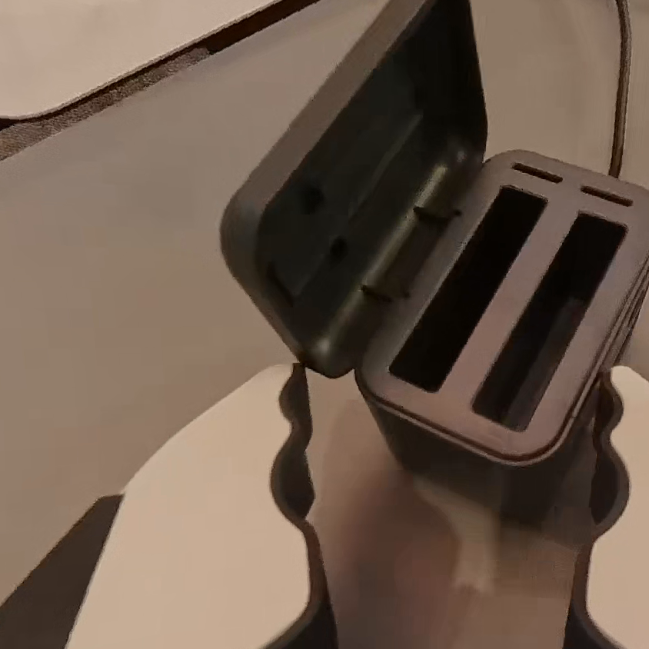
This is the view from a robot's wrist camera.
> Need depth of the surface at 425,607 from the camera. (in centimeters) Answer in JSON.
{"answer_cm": 14.8}
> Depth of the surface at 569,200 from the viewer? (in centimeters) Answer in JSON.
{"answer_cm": 13.9}
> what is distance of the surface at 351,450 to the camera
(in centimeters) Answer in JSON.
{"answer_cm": 17.6}
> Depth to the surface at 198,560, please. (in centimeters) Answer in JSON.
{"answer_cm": 8.0}
